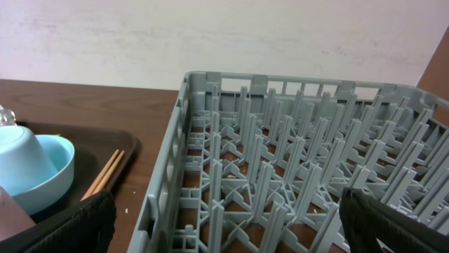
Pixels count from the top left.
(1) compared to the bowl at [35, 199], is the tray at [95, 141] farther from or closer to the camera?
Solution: Farther
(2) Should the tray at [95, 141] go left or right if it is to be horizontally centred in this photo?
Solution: Right
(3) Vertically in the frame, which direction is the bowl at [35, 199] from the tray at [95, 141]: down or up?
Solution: Down
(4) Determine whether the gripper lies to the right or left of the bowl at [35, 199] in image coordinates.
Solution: Right
